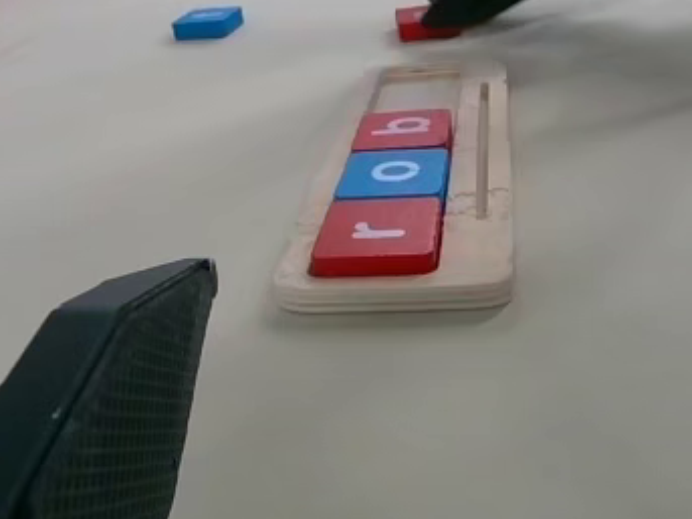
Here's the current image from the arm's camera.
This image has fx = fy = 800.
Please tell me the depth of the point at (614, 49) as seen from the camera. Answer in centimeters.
Approx. 31.5 centimeters.
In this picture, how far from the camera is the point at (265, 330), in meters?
Approx. 0.193 meters.
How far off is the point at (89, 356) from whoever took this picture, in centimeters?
Approx. 7.1 centimeters.
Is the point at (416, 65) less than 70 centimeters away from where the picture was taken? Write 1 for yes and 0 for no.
1
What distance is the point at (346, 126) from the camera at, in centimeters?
Approx. 27.6 centimeters.
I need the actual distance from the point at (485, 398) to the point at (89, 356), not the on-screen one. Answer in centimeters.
Approx. 10.3 centimeters.
